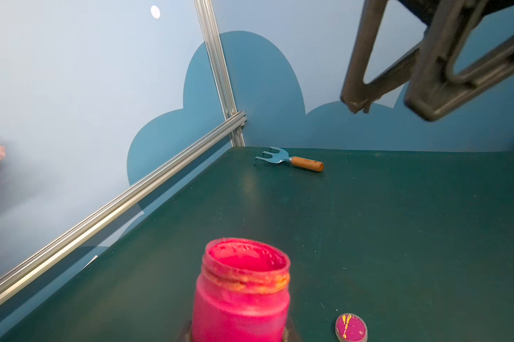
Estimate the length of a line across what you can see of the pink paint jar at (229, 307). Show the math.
Real span ≈ 2.8 cm
Edges: (194, 303), (286, 314)
Span in pixels = √((286 − 194)² + (314 − 303)²) = 93 px
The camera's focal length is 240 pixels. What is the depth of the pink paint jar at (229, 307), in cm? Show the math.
Distance = focal length × real span ÷ span in pixels = 240 × 2.8 ÷ 93 = 7.2 cm
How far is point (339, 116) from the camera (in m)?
0.601
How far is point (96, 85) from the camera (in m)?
0.492
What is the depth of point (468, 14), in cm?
9.1
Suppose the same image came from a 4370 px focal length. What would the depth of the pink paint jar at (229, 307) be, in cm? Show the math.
Distance = focal length × real span ÷ span in pixels = 4370 × 2.8 ÷ 93 = 131.6 cm
